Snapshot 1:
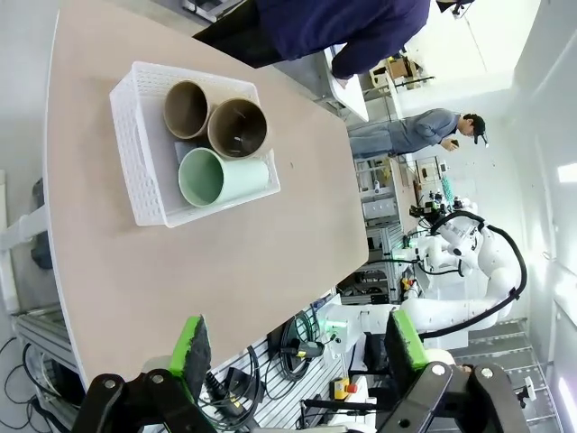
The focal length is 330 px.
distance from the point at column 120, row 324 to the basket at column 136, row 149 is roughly 0.8 ft
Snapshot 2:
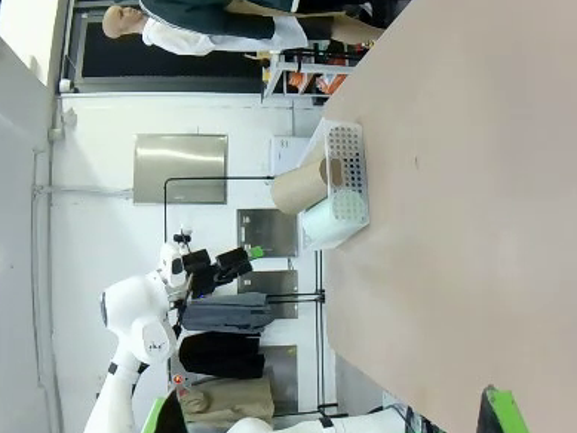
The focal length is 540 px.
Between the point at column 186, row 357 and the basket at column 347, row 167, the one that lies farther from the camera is the point at column 186, row 357.
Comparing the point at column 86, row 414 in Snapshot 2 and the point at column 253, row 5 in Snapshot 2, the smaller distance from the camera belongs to the point at column 253, row 5 in Snapshot 2.
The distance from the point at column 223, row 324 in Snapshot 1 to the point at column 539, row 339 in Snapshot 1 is 17.4 ft.
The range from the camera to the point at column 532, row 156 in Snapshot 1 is 11.8 ft.
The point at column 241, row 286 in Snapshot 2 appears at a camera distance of 14.0 ft.
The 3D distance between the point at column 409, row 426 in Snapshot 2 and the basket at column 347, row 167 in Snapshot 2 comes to 1.8 ft.
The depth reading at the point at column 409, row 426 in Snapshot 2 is 3.4 ft.
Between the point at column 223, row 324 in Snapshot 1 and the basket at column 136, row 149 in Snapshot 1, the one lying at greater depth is the point at column 223, row 324 in Snapshot 1.
